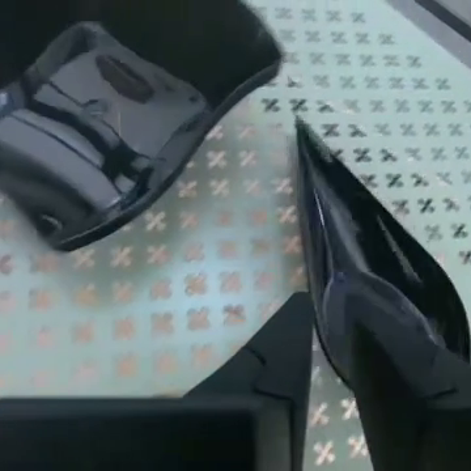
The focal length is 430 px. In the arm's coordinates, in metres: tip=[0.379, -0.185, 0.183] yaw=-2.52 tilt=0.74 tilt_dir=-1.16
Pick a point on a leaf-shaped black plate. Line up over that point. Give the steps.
Leaf-shaped black plate: at (373, 255)
Where the gripper would land: (320, 321)
Error right in the picture ≈ 0.015 m
Error up in the picture ≈ 0.020 m
Picture right, in the arm's axes = (cos(yaw), sin(yaw)) = (cos(-2.52), sin(-2.52)) = (-0.813, -0.582)
Picture up, in the arm's axes = (-sin(yaw), cos(yaw)) = (0.582, -0.813)
Move = error right · picture right + error up · picture up = 0.015 · (-0.813, -0.582) + 0.020 · (0.582, -0.813) = (-0.001, -0.025) m
Goal = tip + move = (0.379, -0.185) + (-0.001, -0.025) = (0.378, -0.210) m
Length of the move = √((-0.001)² + (-0.025)²) = 0.025 m
Lined up before moving (within 0.02 m)? 0.025 ≥ 0.02, so no
